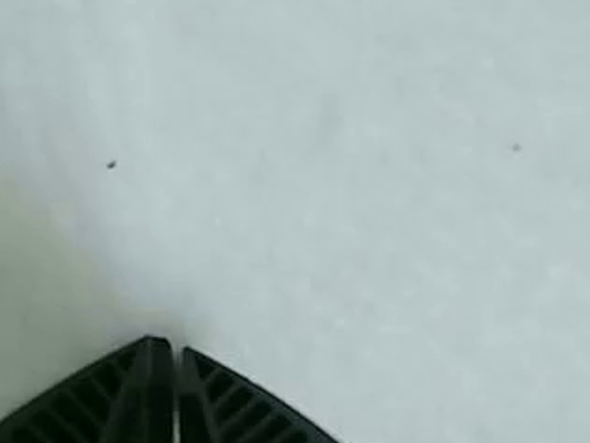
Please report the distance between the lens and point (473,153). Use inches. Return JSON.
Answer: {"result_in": 4.9}
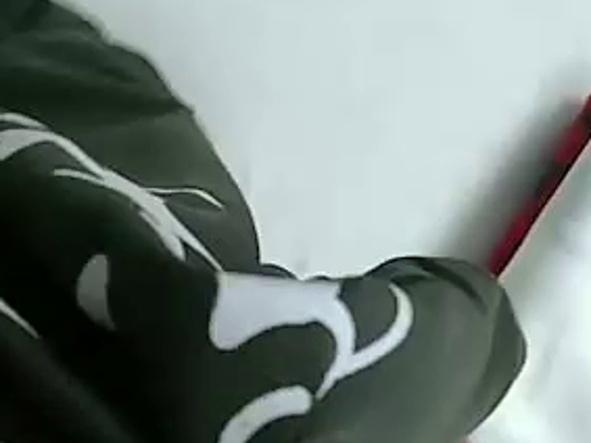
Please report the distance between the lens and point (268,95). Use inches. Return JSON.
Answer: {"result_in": 13.2}
